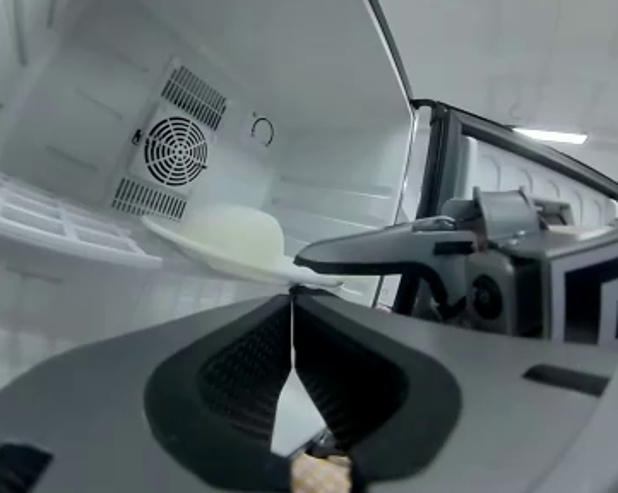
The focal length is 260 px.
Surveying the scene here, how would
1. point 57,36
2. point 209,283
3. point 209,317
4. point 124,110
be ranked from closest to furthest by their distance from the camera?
point 209,317, point 57,36, point 124,110, point 209,283

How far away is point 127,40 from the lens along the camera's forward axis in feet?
0.54

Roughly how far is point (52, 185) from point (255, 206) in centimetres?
27.2

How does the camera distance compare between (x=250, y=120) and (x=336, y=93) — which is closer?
(x=336, y=93)

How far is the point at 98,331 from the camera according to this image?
0.806 feet

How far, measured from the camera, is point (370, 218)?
320mm

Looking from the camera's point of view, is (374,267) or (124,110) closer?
(374,267)

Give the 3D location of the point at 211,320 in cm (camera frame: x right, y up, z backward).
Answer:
(-3.3, -2.7, -8.9)

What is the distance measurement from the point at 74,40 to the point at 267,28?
0.19 meters

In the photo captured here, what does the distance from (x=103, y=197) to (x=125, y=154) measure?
50 mm

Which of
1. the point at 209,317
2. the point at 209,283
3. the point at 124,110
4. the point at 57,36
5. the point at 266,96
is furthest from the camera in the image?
the point at 209,283

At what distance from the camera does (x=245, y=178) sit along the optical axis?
0.36 metres

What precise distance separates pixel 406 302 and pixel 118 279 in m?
0.32

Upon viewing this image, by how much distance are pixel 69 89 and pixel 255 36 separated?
0.636ft

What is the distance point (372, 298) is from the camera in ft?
1.02

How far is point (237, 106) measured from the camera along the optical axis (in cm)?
30.6

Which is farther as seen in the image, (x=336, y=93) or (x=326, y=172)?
(x=326, y=172)

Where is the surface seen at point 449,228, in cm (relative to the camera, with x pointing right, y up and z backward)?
(8.8, 0.8, -15.6)

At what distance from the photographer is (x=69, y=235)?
0.09m

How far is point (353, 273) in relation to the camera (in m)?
0.16

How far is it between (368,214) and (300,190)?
4.32 inches

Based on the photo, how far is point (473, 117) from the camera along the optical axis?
11.26 inches

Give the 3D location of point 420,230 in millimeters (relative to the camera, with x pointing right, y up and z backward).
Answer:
(68, 8, -156)
